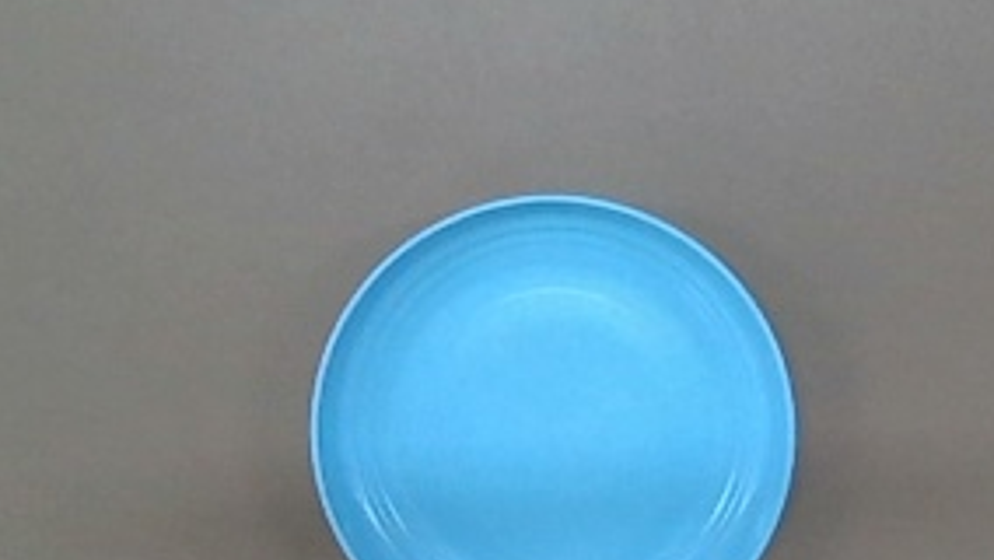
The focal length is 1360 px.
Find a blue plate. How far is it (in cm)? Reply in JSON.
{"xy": [554, 425], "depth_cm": 57.4}
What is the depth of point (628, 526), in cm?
57.9
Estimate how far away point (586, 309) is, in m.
0.568
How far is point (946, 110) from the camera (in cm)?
56.6
